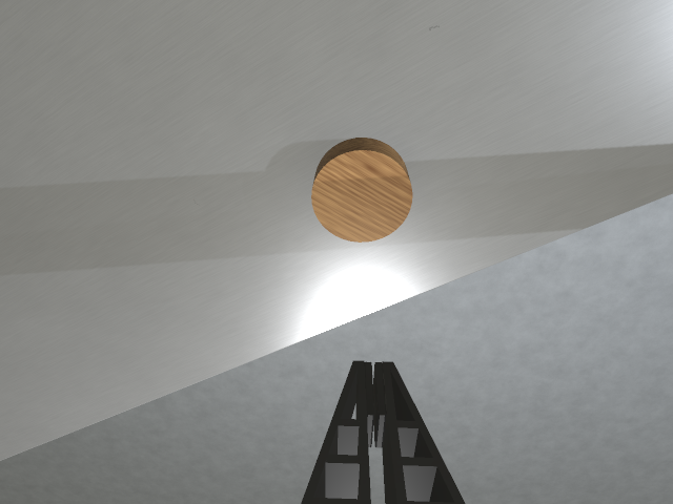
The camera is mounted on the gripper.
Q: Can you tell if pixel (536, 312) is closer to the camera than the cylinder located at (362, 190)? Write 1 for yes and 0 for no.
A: 0
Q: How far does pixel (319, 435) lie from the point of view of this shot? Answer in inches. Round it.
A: roughly 72in
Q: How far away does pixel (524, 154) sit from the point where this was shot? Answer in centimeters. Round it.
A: roughly 26cm
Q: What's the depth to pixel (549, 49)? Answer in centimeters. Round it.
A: roughly 23cm
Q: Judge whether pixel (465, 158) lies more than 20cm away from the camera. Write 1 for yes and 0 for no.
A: 1
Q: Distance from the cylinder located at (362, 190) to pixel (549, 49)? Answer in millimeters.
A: roughly 123mm
